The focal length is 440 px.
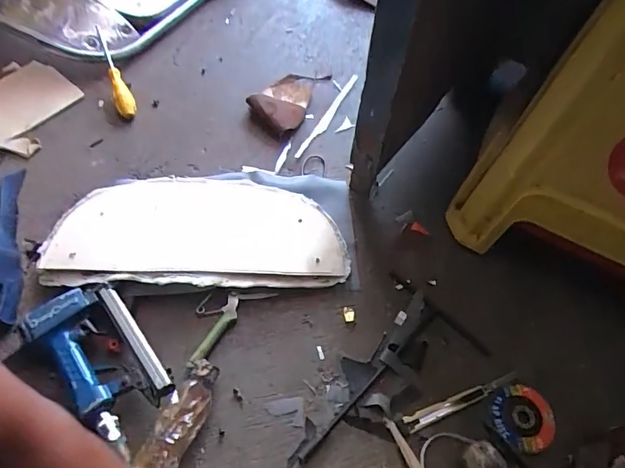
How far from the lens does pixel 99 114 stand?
2.578ft

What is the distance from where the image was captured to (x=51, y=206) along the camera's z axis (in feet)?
2.278

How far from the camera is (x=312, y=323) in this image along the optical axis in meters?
0.631

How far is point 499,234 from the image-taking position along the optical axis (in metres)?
0.645

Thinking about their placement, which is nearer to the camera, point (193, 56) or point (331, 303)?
point (331, 303)

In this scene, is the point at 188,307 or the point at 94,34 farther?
the point at 94,34

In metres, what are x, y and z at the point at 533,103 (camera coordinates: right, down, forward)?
(0.279, -0.164, 0.553)

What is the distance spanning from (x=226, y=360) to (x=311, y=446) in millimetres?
157

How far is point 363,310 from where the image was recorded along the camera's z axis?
2.117 ft

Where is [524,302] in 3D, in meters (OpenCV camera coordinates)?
(0.308, 0.100, 0.639)

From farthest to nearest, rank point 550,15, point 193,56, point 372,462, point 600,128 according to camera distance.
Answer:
point 193,56 > point 550,15 > point 372,462 > point 600,128

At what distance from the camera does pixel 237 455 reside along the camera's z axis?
21.40 inches

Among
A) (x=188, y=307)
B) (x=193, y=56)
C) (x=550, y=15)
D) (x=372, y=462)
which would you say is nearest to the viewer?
(x=372, y=462)

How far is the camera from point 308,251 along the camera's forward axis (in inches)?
26.08

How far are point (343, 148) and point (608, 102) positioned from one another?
42.0cm

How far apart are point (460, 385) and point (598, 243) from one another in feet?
0.839

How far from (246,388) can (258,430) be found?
5.4 cm

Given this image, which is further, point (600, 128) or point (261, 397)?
point (261, 397)

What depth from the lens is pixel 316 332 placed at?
2.051 ft

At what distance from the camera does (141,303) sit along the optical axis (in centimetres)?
61.2

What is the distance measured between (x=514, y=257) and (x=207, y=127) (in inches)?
22.00

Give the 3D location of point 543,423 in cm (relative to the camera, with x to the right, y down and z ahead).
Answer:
(29.4, 24.2, 56.0)

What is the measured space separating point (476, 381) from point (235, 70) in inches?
27.56
